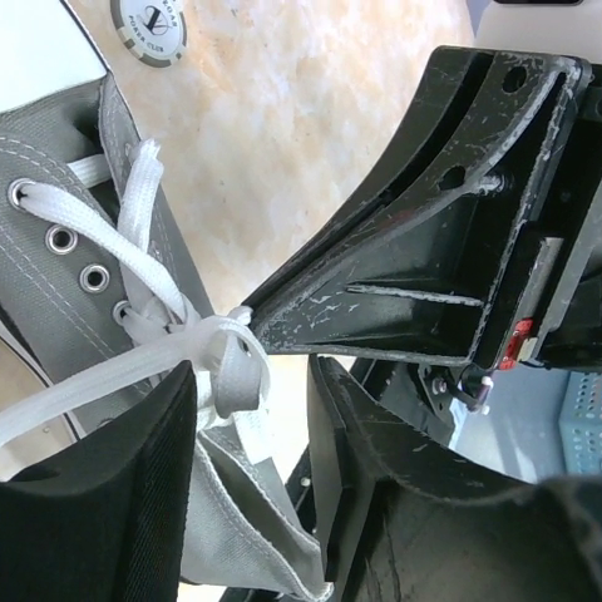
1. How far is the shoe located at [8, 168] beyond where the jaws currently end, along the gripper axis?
Looks like 4.1 cm.
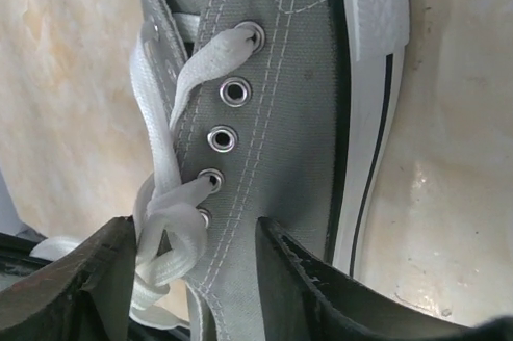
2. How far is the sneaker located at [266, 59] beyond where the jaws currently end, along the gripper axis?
Looks like 2.4 cm.
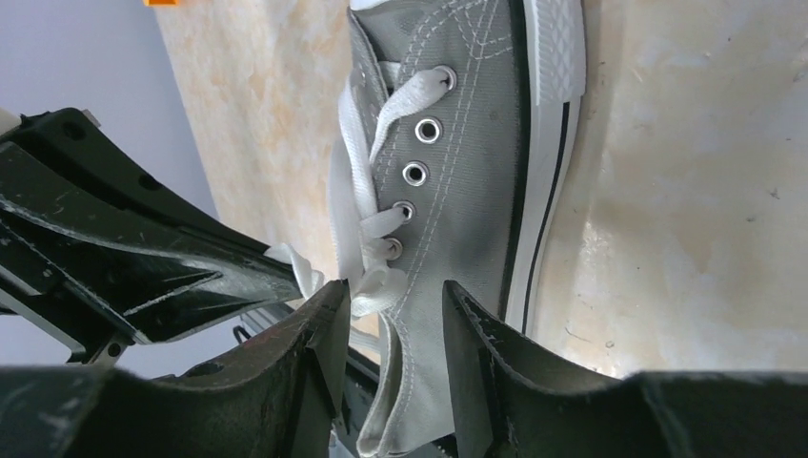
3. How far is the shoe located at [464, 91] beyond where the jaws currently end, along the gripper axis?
Looks like 3.7 cm.
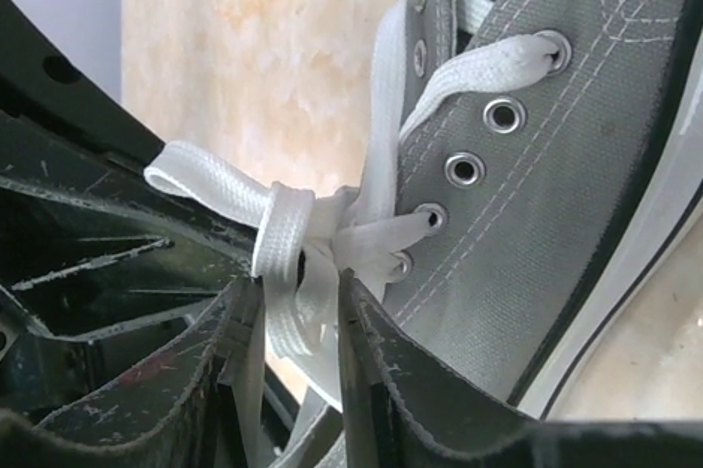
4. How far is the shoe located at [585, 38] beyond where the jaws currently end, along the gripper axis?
Looks like 2.6 cm.
